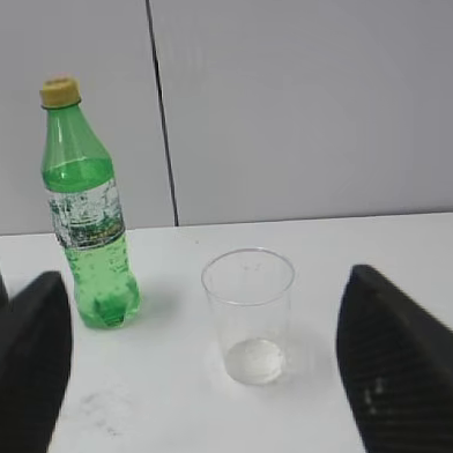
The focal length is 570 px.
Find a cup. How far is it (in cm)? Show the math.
Location: (246, 282)
Endpoints: (248, 249), (248, 384)
Size in pixels = 384 - 249 = 135 px
Physical size: about 10.8 cm
Distance = focal length * physical size / size in pixels = 570 * 10.8 / 135 = 45.6 cm
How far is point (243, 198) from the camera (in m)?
0.659
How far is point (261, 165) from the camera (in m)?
0.635
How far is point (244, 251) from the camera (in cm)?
47.2
